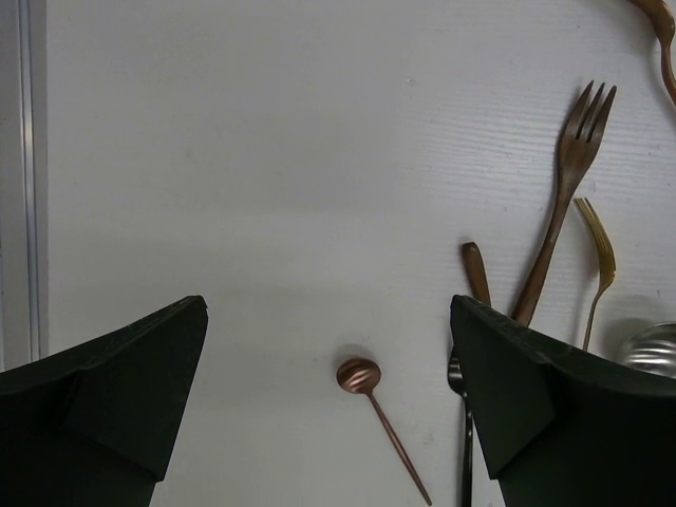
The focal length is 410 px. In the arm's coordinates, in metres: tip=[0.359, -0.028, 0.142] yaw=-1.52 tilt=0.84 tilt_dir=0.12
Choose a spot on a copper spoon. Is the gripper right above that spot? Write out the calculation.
Copper spoon: pixel (357, 375)
Where the gripper would land: (347, 272)
Error right in the picture ≈ 0.007 m
Error up in the picture ≈ -0.066 m
Picture right, in the arm's axes = (cos(yaw), sin(yaw)) = (cos(-1.52), sin(-1.52)) = (0.051, -0.999)
Picture up, in the arm's axes = (-sin(yaw), cos(yaw)) = (0.999, 0.051)
Move = error right · picture right + error up · picture up = 0.007 · (0.051, -0.999) + (-0.066) · (0.999, 0.051) = (-0.066, -0.010) m
Target = tip + move = (0.359, -0.028) + (-0.066, -0.010) = (0.293, -0.038) m
Distance to move = √((-0.066)² + (-0.010)²) = 0.067 m
Lined up (within 0.02 m)? 0.067 ≥ 0.02, so no
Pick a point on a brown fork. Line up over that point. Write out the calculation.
Brown fork: pixel (581, 136)
Where the gripper would land: (347, 272)
Error right in the picture ≈ 0.145 m
Error up in the picture ≈ 0.085 m
Picture right, in the arm's axes = (cos(yaw), sin(yaw)) = (cos(-1.52), sin(-1.52)) = (0.051, -0.999)
Picture up, in the arm's axes = (-sin(yaw), cos(yaw)) = (0.999, 0.051)
Move = error right · picture right + error up · picture up = 0.145 · (0.051, -0.999) + 0.085 · (0.999, 0.051) = (0.092, -0.141) m
Target = tip + move = (0.359, -0.028) + (0.092, -0.141) = (0.451, -0.169) m
Distance to move = √(0.092² + (-0.141)²) = 0.168 m
Lined up already (within 0.02 m)? 0.168 ≥ 0.02, so no
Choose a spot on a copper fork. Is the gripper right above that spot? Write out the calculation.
Copper fork: pixel (604, 248)
Where the gripper would land: (347, 272)
Error right in the picture ≈ 0.161 m
Error up in the picture ≈ 0.016 m
Picture right, in the arm's axes = (cos(yaw), sin(yaw)) = (cos(-1.52), sin(-1.52)) = (0.051, -0.999)
Picture up, in the arm's axes = (-sin(yaw), cos(yaw)) = (0.999, 0.051)
Move = error right · picture right + error up · picture up = 0.161 · (0.051, -0.999) + 0.016 · (0.999, 0.051) = (0.024, -0.160) m
Target = tip + move = (0.359, -0.028) + (0.024, -0.160) = (0.383, -0.188) m
Distance to move = √(0.024² + (-0.160)²) = 0.162 m
Lined up (within 0.02 m)? 0.162 ≥ 0.02, so no
